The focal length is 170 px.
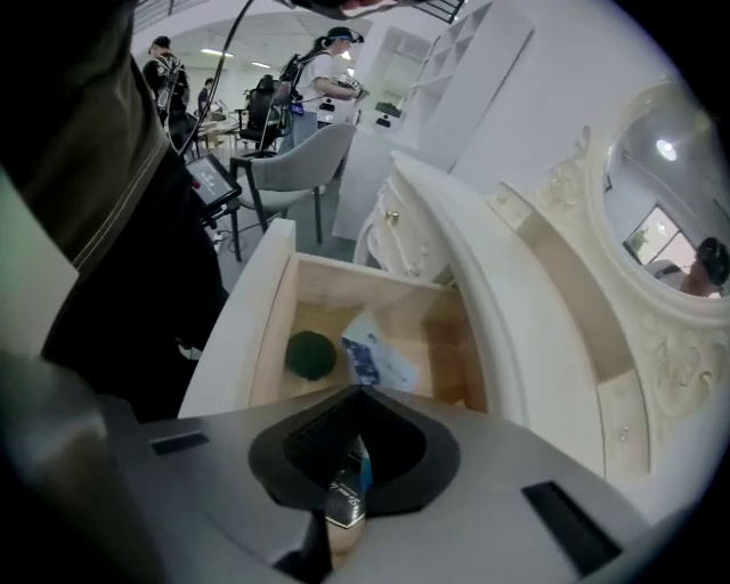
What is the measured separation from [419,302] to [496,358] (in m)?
0.125

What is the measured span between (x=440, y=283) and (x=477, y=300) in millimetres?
100

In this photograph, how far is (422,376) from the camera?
0.210m

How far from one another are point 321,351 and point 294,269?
9.1 cm

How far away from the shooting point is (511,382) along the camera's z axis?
0.278ft

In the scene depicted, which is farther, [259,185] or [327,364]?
[259,185]

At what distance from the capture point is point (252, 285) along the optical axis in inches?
4.08

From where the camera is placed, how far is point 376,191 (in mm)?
1021

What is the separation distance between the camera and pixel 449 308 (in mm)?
229

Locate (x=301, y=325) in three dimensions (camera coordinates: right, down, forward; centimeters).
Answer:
(-7.4, 3.4, 20.2)

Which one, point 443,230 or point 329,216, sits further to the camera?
point 329,216

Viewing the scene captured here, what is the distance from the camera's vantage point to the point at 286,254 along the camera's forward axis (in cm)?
14.5

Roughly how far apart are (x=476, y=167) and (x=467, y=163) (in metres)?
0.100

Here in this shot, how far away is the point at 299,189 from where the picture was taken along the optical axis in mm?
576

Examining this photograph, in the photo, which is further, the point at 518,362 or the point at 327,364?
the point at 327,364

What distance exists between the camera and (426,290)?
199 millimetres

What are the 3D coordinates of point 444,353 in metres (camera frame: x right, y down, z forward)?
(0.123, 0.083, 0.239)

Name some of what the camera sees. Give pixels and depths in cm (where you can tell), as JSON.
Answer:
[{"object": "dark round puff", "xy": [309, 355], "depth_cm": 17.5}, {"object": "small makeup tube", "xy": [348, 488]}, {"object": "blue-and-white packet", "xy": [376, 357]}]
